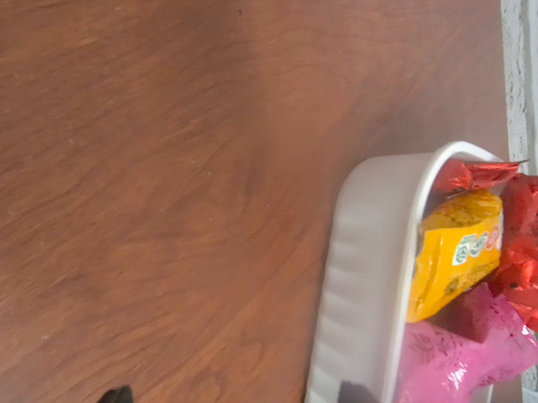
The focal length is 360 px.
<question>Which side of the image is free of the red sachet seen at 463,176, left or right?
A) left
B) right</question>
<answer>A) left</answer>
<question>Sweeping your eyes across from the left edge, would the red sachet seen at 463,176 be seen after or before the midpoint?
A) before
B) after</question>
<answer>B) after</answer>
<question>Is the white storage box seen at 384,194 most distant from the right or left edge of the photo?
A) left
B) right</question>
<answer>A) left</answer>
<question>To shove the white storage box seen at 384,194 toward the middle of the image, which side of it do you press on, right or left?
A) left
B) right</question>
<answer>B) right</answer>
